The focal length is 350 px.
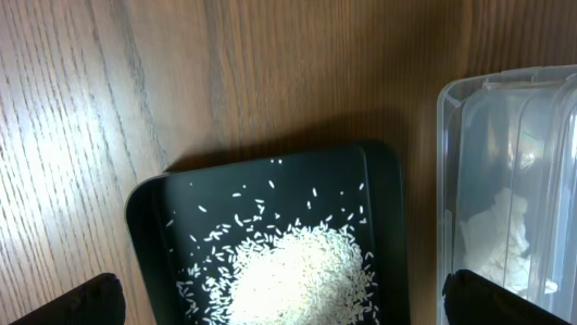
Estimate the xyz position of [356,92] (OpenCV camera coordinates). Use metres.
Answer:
(0.052, -0.053, 0.272)

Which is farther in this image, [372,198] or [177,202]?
[372,198]

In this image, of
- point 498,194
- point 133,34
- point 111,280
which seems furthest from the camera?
point 498,194

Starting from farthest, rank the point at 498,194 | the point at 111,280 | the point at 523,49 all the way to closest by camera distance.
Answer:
the point at 523,49 → the point at 498,194 → the point at 111,280

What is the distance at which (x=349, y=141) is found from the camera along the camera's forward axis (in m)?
0.278

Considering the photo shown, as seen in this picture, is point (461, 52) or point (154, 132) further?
point (461, 52)

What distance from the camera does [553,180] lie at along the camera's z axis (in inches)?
8.33

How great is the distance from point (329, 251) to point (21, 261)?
237 millimetres

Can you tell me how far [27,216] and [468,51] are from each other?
357mm

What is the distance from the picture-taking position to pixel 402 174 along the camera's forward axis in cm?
29.4

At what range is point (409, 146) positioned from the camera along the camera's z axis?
29.0 cm

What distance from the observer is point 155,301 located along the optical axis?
0.835 feet

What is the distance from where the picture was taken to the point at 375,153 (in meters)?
0.279

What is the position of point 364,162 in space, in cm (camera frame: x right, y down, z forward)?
(6.1, 0.0, 28.4)

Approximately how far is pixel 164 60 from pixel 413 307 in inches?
11.81

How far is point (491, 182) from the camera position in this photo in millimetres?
269

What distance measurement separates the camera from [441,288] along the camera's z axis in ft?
1.069

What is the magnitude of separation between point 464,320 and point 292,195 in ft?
0.646

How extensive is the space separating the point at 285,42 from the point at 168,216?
0.155 meters

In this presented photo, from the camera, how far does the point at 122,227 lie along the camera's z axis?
265 millimetres

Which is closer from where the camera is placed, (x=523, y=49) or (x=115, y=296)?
(x=115, y=296)

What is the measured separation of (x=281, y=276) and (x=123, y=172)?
0.150 metres

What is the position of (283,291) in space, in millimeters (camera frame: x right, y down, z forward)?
(-5, 109, 297)
